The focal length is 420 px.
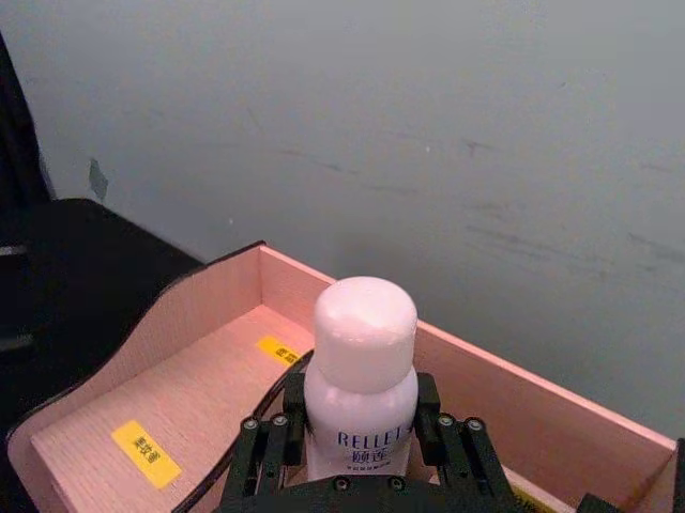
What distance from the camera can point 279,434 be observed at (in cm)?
13.3

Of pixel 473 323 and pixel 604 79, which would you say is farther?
pixel 473 323

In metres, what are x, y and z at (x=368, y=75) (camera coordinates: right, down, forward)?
(0.022, -0.136, 0.315)

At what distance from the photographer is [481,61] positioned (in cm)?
26.4

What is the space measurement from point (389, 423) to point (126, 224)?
2.056 feet

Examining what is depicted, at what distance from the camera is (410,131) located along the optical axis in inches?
12.30

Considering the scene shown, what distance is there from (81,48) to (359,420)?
641 mm

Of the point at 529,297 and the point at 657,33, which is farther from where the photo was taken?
the point at 529,297

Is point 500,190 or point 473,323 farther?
point 473,323

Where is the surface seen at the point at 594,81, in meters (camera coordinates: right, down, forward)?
(0.141, -0.097, 0.232)

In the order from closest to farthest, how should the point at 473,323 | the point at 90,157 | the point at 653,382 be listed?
1. the point at 653,382
2. the point at 473,323
3. the point at 90,157

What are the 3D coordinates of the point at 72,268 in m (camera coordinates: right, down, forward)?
(-0.343, 0.015, 0.536)

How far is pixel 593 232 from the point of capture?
0.262 m

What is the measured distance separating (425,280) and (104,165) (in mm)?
554

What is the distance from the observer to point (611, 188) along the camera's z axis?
0.246 m

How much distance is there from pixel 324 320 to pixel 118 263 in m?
0.511

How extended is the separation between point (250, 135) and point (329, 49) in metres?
0.129

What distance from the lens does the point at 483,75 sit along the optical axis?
0.266 m

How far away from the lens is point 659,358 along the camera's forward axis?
265mm

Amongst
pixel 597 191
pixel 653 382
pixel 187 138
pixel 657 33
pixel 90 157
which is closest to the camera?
pixel 657 33

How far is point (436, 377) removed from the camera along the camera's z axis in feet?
0.833

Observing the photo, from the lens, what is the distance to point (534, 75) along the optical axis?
0.815 ft

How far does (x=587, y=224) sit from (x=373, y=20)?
20.1cm
